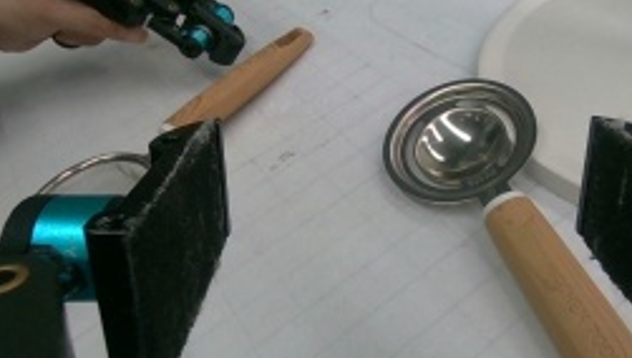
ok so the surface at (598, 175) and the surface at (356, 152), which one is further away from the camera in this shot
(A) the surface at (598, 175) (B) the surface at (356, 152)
(B)

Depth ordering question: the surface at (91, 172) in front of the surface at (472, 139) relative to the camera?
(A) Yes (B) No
(B)

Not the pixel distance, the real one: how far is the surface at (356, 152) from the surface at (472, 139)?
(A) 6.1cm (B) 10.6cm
(A)

